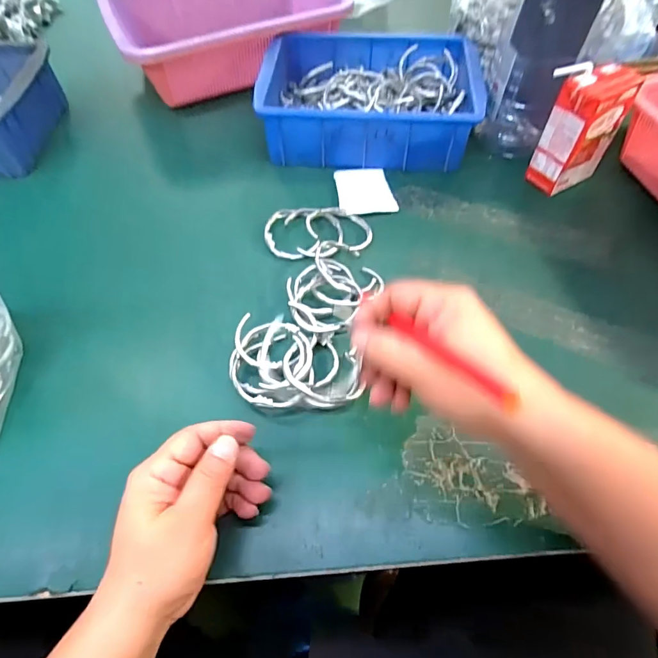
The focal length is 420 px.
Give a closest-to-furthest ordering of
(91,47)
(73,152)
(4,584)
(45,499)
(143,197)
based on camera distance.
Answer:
(4,584) → (45,499) → (143,197) → (73,152) → (91,47)

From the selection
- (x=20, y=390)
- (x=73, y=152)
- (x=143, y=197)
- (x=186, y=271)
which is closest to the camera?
(x=20, y=390)

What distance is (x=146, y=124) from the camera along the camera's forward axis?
1.804 ft

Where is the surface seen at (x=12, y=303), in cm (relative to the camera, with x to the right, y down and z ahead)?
(-27.8, -2.2, 37.0)

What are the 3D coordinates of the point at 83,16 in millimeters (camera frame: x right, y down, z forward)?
(-413, -526, 710)

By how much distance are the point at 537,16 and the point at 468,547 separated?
506mm

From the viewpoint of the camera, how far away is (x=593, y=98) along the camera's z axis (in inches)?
14.88

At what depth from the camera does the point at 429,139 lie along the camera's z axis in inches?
18.02

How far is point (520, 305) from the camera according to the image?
387 mm

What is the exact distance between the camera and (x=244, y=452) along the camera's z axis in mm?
278

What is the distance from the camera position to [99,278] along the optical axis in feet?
1.308

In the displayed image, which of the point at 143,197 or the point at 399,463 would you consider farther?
the point at 143,197

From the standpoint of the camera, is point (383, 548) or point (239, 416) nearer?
point (383, 548)

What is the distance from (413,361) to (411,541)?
0.456 feet

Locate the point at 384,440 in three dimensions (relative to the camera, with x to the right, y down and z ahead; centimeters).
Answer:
(4.2, 8.5, 32.2)

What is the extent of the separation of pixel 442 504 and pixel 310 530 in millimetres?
94

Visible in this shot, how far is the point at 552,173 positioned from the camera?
0.444 m

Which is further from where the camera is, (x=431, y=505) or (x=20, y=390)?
(x=20, y=390)

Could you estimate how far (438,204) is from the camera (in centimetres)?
45.9

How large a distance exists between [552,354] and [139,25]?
0.677m

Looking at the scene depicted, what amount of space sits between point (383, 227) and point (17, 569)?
40.6cm

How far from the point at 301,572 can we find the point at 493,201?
404 millimetres

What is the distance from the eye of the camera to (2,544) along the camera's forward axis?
0.288 meters
